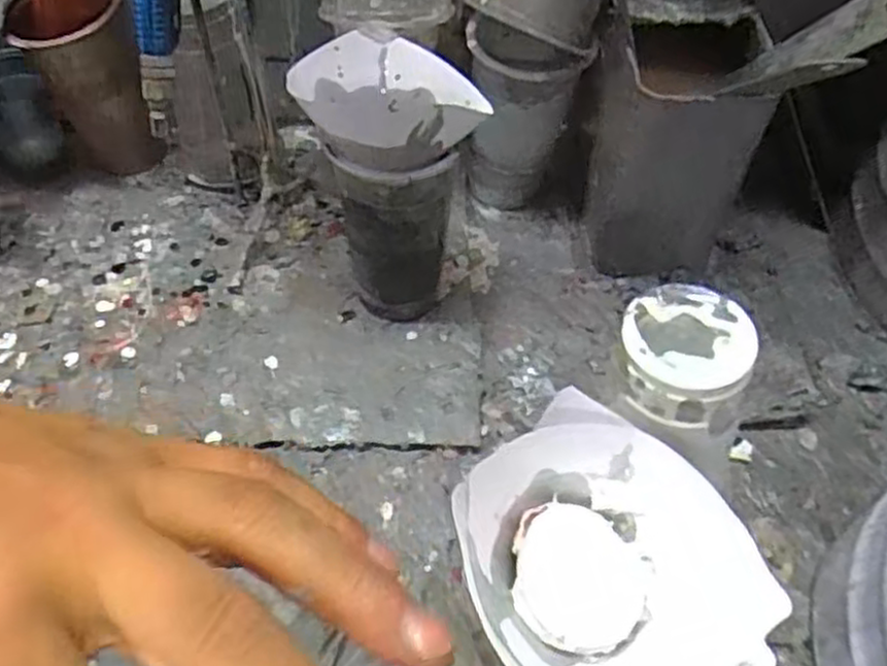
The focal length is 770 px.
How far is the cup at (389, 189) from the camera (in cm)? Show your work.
Endpoints: (335, 38), (431, 310)
True size ≈ 19.7 cm
Size in pixels = √((431 − 335)² + (310 − 38)²) = 288 px
Distance from the camera = focal length × true size / size in pixels = 770 × 19.7 / 288 = 52.7 cm
